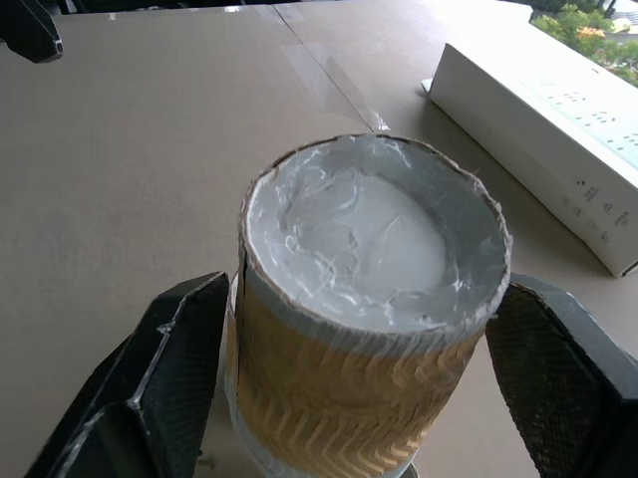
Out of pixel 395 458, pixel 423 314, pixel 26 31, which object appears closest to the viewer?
pixel 423 314

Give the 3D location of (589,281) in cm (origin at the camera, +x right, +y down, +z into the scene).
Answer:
(20.0, 2.9, 27.9)

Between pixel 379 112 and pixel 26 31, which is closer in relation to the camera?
pixel 26 31

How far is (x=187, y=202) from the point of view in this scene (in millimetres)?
291

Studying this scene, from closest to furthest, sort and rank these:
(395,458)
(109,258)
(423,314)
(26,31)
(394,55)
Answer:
(423,314) → (395,458) → (26,31) → (109,258) → (394,55)

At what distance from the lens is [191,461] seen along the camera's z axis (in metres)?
0.074

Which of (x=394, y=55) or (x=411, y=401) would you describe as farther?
(x=394, y=55)

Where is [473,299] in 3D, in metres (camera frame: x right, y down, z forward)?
(0.026, 0.010, 0.064)

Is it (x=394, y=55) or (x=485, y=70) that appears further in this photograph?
(x=394, y=55)

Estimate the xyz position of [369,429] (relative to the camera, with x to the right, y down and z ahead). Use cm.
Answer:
(1.0, 3.5, 7.2)

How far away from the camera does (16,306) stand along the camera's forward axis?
22.7 centimetres

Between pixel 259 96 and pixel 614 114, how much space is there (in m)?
0.320

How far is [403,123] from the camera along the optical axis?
38.9 cm

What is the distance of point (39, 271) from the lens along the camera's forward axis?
24.3 centimetres

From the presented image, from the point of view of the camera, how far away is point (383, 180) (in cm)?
8.2

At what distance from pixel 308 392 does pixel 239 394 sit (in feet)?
0.087

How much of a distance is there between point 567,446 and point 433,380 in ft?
0.079

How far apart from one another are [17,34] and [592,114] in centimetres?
39.4

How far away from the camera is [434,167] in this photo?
8.1 centimetres

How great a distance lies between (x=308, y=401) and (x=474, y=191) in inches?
2.00

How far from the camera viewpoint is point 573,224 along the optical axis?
304 millimetres

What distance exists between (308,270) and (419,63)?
48.9 cm

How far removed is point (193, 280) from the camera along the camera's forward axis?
8.7 centimetres
